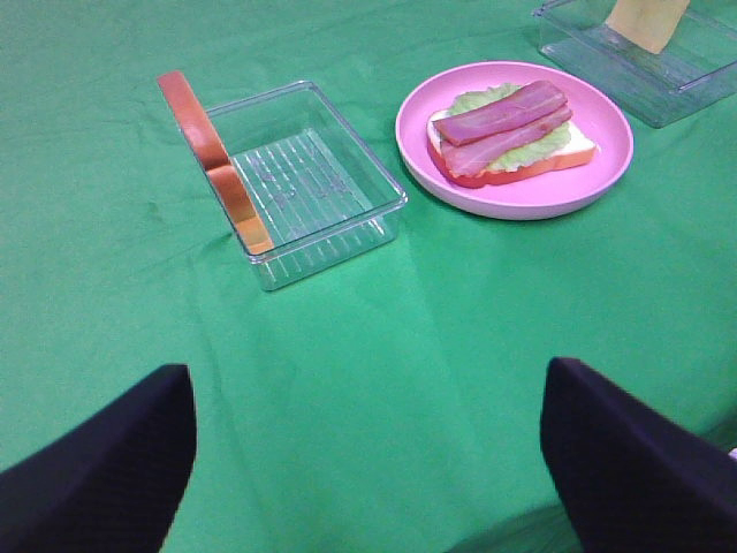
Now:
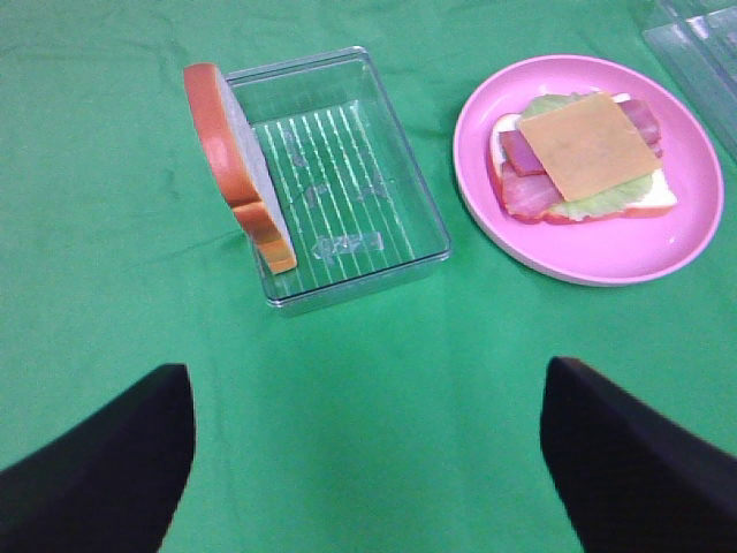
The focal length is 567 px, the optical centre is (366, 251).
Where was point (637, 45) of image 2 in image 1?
[536, 58]
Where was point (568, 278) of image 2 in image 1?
[516, 214]
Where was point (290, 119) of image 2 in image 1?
[255, 150]
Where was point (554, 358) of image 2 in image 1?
on the gripper
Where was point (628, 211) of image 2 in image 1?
[555, 160]
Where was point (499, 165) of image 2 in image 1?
[438, 144]
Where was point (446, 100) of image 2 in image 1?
[386, 117]
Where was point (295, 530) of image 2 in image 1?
[304, 467]
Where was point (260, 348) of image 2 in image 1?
[250, 320]
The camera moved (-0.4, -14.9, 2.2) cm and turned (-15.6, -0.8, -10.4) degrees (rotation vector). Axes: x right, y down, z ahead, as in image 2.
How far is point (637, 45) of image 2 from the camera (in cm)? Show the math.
Match in image 1: (536, 58)
Lens distortion: small
With the camera's turn undone = (536, 58) rotated by (15.6, 0.8, 10.4) degrees = (621, -95)
Shift in y = -95 - 45 = -140 px
Pixels from centre = -95 - 251 = -346 px
Depth = (focal length * move down - pixels from centre * move ahead) / shift = (567 * (-14.9) - (-346) * 2.2) / (-140) = (-8448.3 - (-761.2)) / (-140) = -7687.1 / (-140) = 54.9 cm
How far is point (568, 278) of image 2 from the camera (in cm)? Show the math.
Match in image 1: (516, 214)
Lens distortion: small
With the camera's turn undone = (516, 214) rotated by (15.6, 0.8, 10.4) degrees = (551, 83)
Shift in y = 83 - 278 = -195 px
Pixels from centre = 83 - 251 = -168 px
Depth = (focal length * move down - pixels from centre * move ahead) / shift = (567 * (-14.9) - (-168) * 2.2) / (-195) = (-8448.3 - (-369.6)) / (-195) = -8078.7 / (-195) = 41.4 cm
